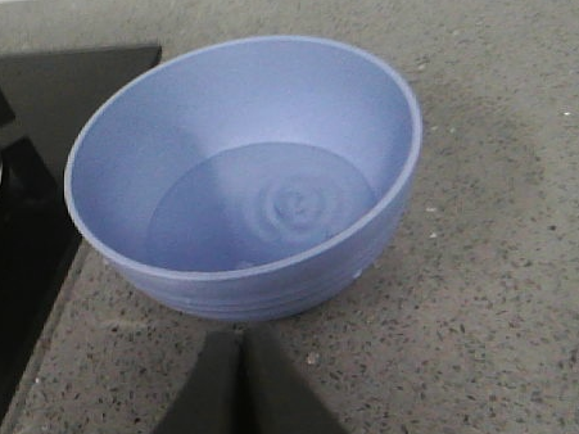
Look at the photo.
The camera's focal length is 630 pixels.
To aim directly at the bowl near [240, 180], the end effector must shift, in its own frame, down.
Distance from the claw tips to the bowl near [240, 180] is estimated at 21.5 cm.
